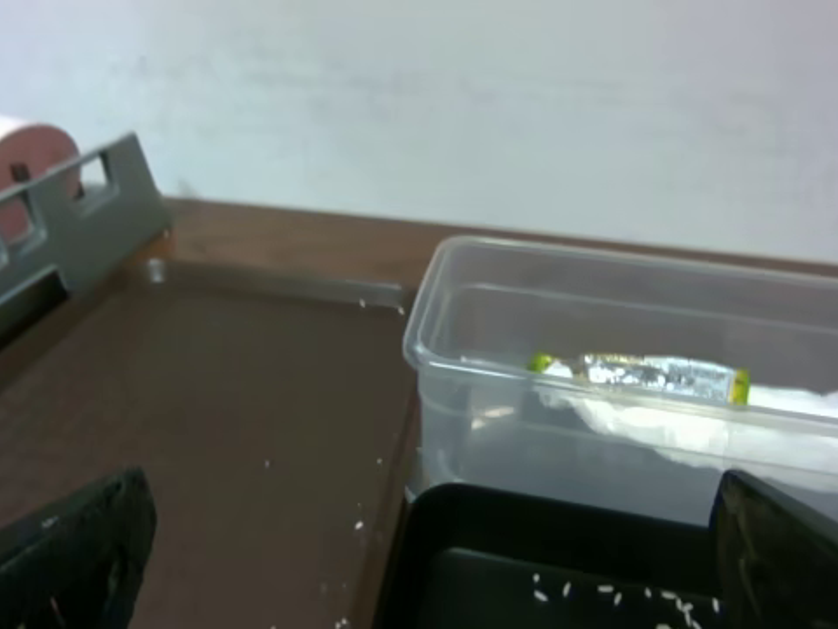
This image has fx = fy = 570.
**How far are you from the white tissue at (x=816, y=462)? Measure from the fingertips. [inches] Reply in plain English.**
I'd put it at 9.5 inches.

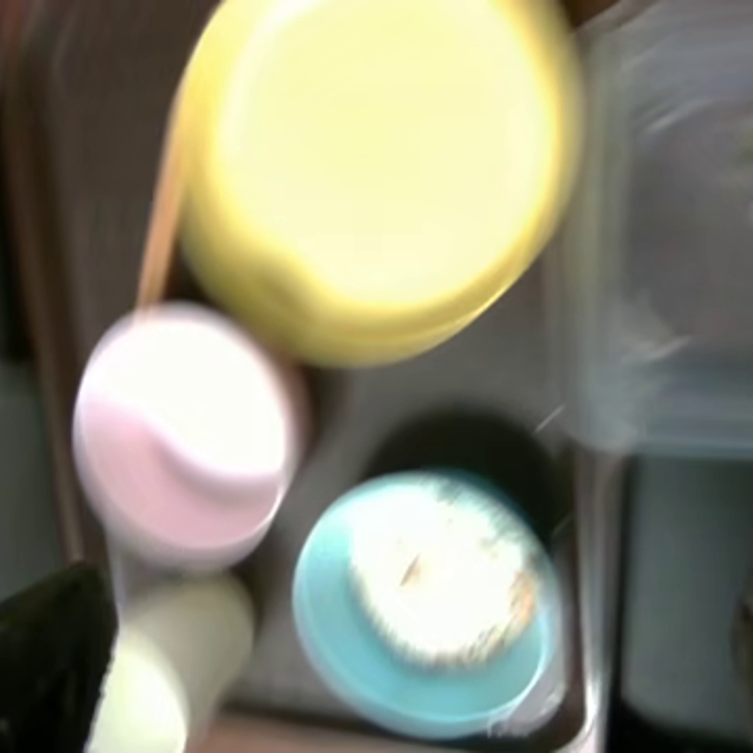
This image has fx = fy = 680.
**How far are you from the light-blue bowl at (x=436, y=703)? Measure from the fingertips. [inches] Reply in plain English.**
I'd put it at 10.5 inches.

